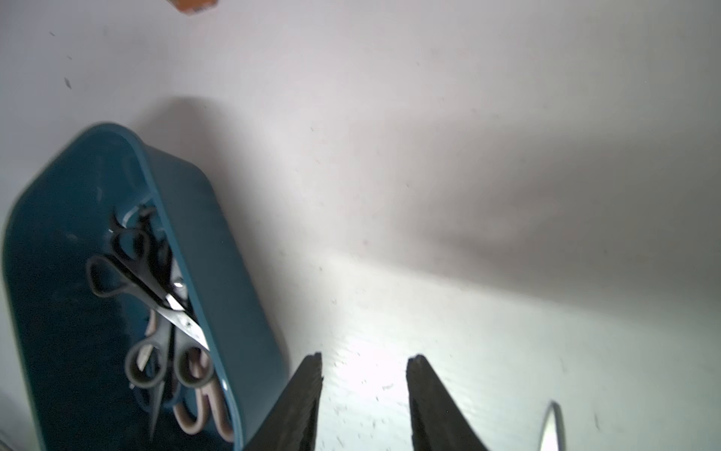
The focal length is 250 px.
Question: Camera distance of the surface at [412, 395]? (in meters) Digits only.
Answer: 0.081

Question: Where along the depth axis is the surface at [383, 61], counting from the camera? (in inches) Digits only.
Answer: 7.3

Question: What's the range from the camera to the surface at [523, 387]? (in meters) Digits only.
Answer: 0.154

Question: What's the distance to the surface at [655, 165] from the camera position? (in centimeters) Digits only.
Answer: 14.3

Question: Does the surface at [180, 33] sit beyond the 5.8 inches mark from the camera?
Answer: Yes

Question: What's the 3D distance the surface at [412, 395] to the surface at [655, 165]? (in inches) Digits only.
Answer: 7.2

